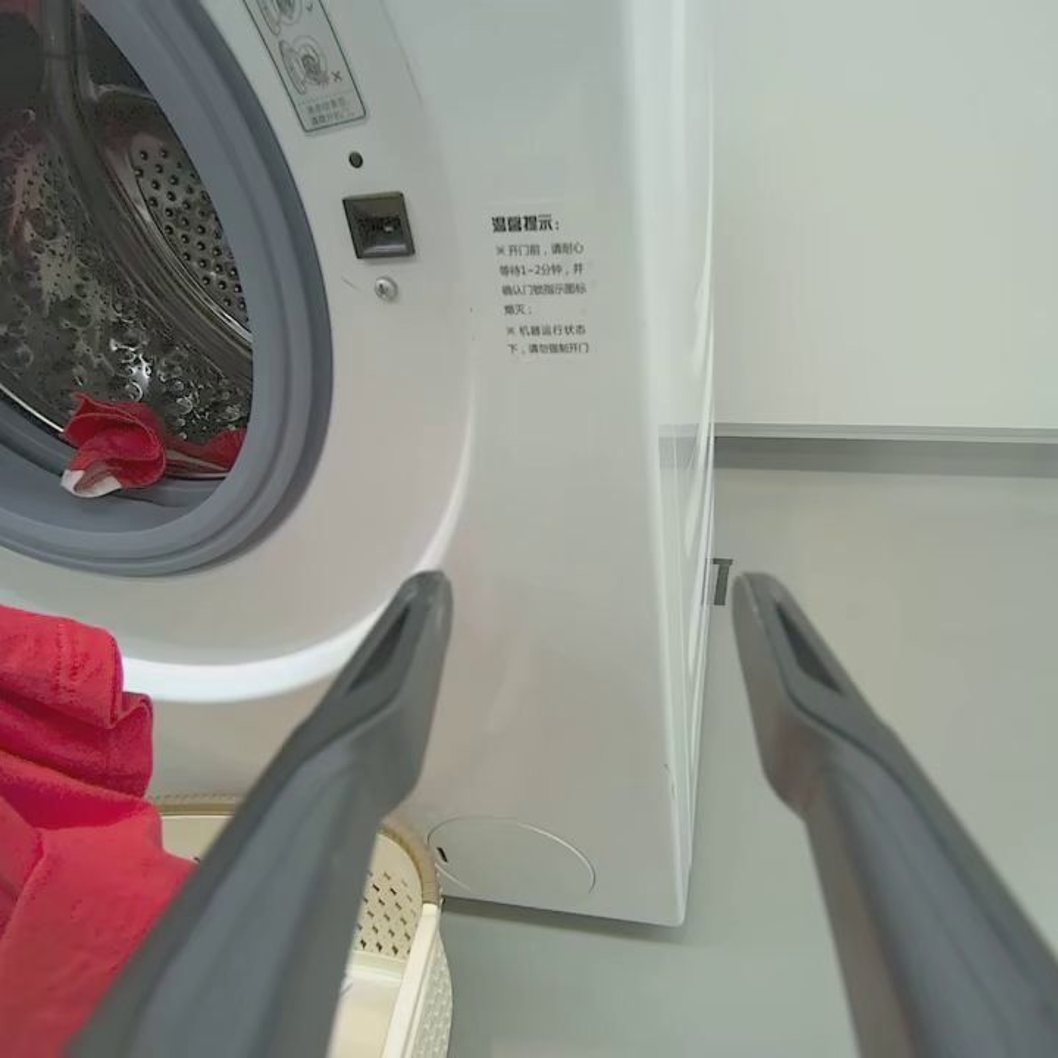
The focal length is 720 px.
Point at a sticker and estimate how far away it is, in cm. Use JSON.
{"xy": [541, 266], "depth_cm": 22.9}
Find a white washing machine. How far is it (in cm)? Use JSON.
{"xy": [312, 222], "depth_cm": 25.2}
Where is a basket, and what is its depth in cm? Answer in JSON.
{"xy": [410, 1001], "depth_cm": 32.4}
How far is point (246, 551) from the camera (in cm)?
35.5
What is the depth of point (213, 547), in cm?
35.1
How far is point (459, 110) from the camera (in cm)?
20.6
